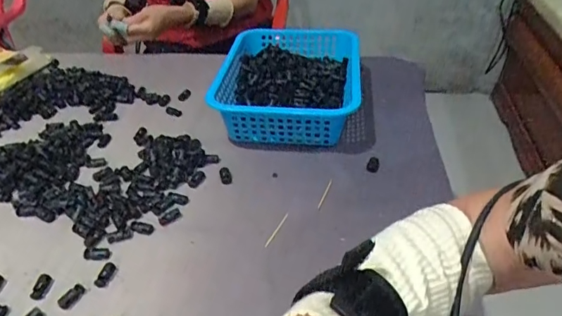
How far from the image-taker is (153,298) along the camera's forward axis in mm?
478

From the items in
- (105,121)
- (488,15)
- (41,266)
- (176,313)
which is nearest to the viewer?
(176,313)

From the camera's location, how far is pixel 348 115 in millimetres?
628

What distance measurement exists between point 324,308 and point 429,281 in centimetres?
7.7

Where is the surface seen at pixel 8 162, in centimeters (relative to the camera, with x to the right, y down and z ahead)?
(-38.1, 0.6, 63.7)

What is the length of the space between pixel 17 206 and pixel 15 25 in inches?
62.86

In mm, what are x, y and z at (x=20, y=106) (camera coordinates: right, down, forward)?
(-446, -89, 782)

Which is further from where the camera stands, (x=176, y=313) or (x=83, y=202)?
(x=83, y=202)

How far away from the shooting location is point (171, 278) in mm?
499

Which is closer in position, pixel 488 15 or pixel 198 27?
pixel 198 27

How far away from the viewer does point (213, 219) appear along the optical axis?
1.875 ft

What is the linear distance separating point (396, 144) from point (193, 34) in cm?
58.6

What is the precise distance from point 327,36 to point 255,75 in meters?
0.163

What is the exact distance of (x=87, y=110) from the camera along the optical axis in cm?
78.7

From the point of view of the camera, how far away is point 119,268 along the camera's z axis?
1.661 ft

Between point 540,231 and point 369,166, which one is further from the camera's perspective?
point 369,166

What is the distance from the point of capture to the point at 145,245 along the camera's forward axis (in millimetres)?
536

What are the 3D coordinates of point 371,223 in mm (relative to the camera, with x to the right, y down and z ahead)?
(121, 87, 610)

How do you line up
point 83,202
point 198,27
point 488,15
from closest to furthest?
point 83,202, point 198,27, point 488,15

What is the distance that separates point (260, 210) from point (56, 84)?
499mm

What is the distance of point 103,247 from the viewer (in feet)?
1.751

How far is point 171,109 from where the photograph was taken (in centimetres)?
77.3

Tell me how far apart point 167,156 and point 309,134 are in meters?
0.205
